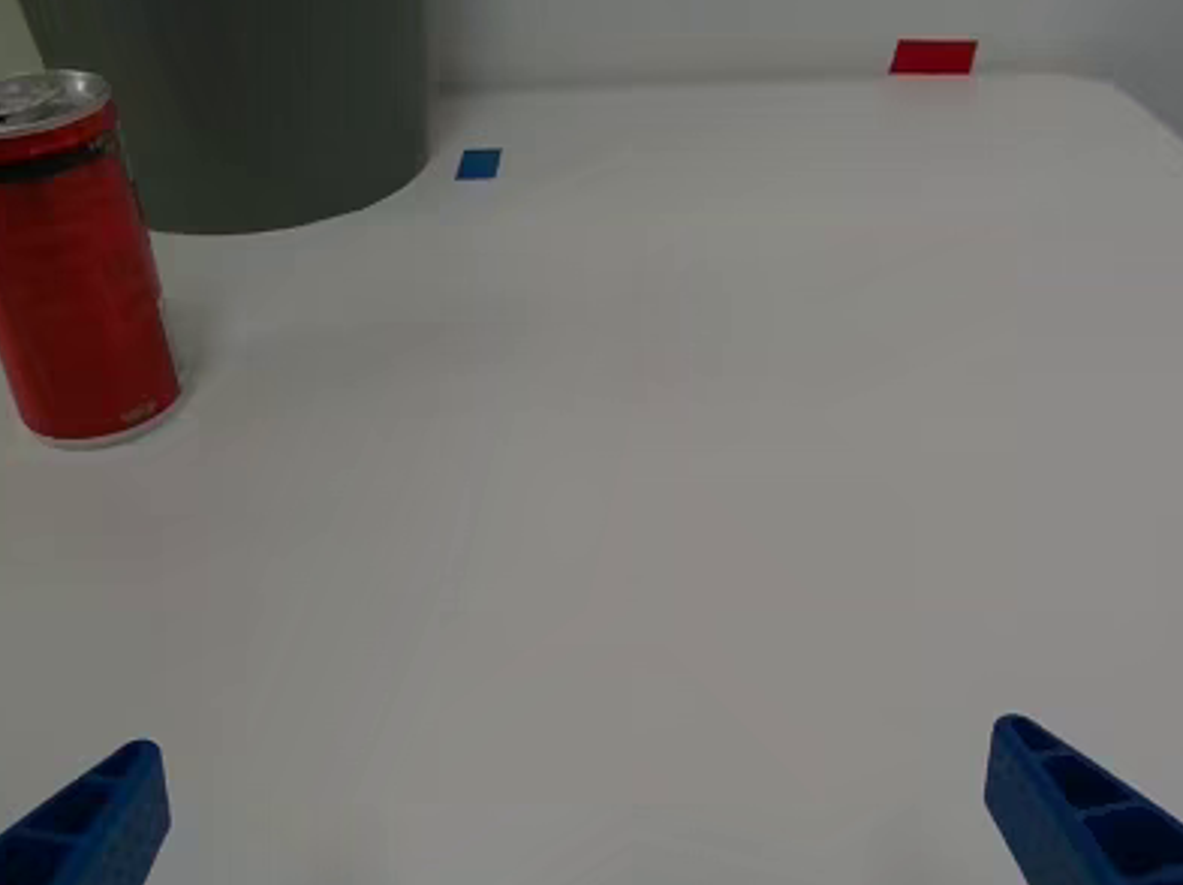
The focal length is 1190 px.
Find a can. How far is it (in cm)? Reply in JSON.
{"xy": [43, 209], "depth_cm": 32.3}
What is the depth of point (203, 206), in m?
0.50
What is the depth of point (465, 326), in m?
0.43
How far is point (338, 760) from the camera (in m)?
0.26
